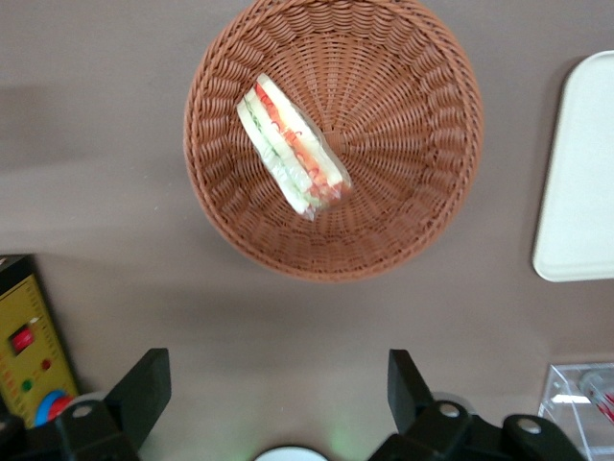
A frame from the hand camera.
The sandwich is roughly 6 cm across.
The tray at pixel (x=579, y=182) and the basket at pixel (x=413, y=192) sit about 20 cm from each other.
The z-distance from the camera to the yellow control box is 45 cm.
